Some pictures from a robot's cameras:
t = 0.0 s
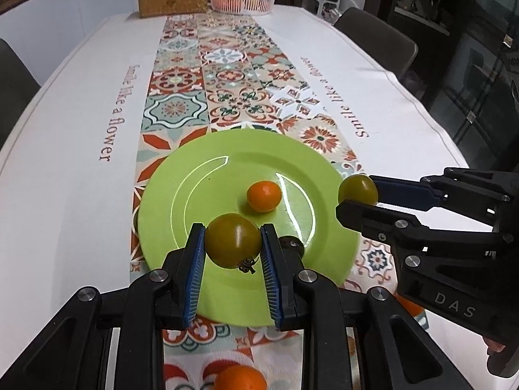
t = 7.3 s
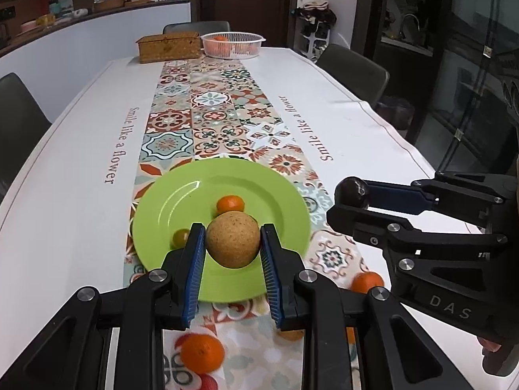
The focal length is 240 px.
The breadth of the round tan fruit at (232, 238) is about 3 centimetres.
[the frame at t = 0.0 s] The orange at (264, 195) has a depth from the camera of 23 centimetres.
